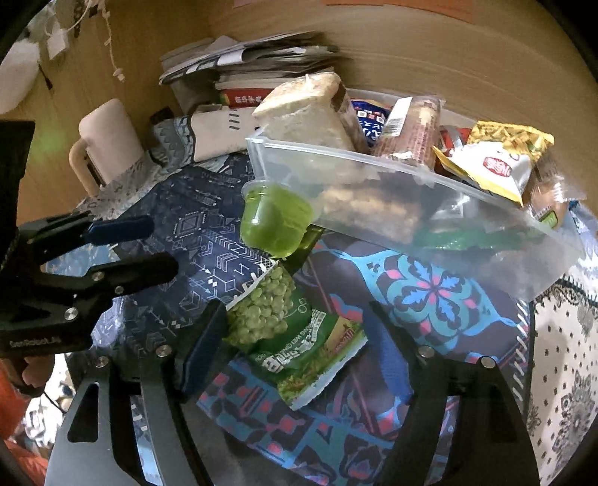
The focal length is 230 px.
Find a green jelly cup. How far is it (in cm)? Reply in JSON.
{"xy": [275, 217], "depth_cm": 14.3}
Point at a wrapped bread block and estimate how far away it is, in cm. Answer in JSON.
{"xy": [307, 116], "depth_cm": 11.2}
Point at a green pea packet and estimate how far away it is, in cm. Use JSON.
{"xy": [292, 337], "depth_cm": 10.7}
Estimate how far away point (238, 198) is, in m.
0.219
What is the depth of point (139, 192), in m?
0.255
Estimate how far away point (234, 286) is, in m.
0.152
